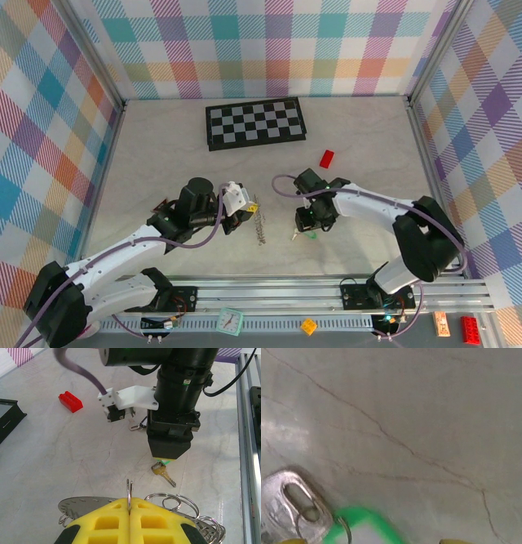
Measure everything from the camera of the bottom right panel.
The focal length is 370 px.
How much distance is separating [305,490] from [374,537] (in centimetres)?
2.5

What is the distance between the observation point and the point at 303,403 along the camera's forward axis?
0.100 m

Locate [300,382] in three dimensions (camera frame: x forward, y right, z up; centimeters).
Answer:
(9.8, -2.5, 1.7)

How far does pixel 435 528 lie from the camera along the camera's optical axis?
0.112 m

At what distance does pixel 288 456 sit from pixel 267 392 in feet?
0.066

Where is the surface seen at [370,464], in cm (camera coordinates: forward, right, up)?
(10.6, -0.6, -0.5)

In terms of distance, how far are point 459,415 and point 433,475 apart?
0.019m

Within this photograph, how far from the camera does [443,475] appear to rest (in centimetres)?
10.5

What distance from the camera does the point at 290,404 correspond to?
0.101 metres

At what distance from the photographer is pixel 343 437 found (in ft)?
0.340

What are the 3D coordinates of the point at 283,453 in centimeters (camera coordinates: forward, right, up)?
(10.7, -3.2, -0.2)

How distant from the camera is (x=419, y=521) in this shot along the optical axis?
0.112 m

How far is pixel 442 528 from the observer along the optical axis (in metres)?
0.112

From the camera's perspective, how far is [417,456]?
0.104m

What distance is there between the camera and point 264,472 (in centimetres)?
11.0

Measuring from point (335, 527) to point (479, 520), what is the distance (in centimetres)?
4.3
